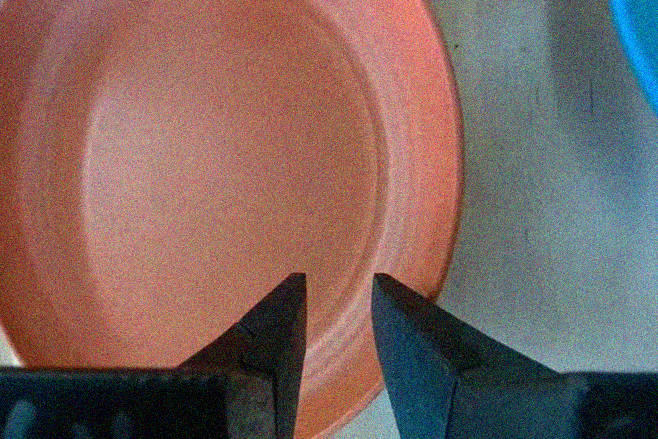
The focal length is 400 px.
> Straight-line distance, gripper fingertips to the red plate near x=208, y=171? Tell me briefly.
7.9 centimeters away.
